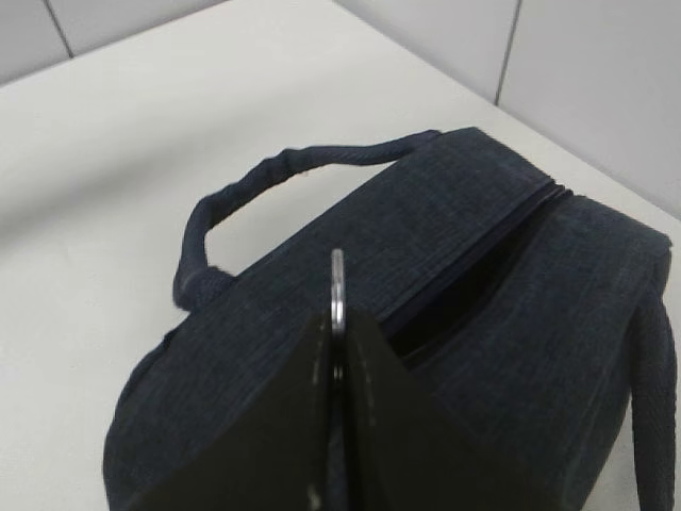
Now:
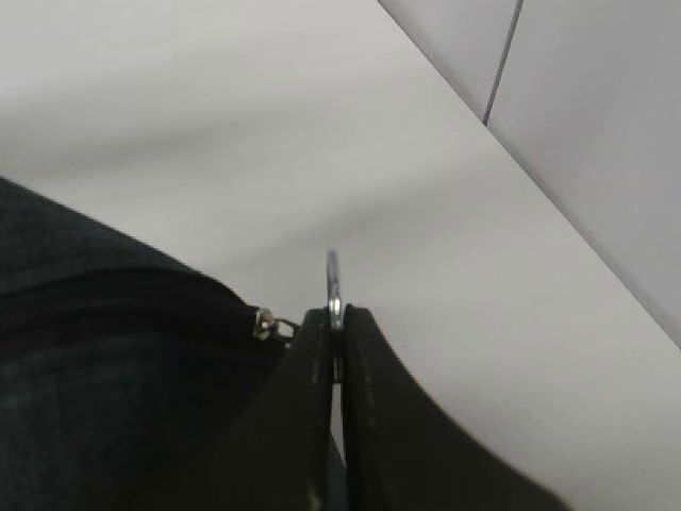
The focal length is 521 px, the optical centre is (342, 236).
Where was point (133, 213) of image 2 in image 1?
[273, 228]
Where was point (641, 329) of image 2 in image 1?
[662, 221]
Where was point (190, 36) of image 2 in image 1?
[252, 98]
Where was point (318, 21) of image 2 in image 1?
[346, 67]
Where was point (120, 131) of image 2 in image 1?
[233, 175]
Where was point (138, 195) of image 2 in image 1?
[270, 215]
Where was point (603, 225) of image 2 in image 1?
[615, 160]
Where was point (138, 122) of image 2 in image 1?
[244, 166]
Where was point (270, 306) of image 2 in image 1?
hidden
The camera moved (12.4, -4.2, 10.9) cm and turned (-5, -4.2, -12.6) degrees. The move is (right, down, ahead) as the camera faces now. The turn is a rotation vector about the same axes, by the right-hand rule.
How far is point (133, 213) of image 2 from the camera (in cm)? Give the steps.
Match in image 1: (273, 228)
Lens distortion: small
With the camera's turn undone = (273, 228) rotated by (5, 4.2, 12.6) degrees = (319, 172)
Disparity in x = 319 - 133 = 186 px
Pixels from centre = 319 - 342 = -23 px
Depth = (focal length × move right - pixels from centre × move ahead) / disparity = (521 × 12.4 - (-23) × 10.9) / 186 = (6460.4 - (-250.7)) / 186 = 6711.1 / 186 = 36.1 cm
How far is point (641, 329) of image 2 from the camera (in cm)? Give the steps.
Match in image 1: (662, 221)
Lens distortion: small
With the camera's turn undone = (662, 221) rotated by (5, 4.2, 12.6) degrees = (717, 252)
Disparity in y = 252 - 329 = -77 px
Pixels from centre = 252 - 236 = 16 px
Depth = (focal length × move down - pixels from centre × move ahead) / disparity = (521 × (-4.2) - 16 × 10.9) / (-77) = (-2188.2 - 174.4) / (-77) = -2362.6 / (-77) = 30.7 cm
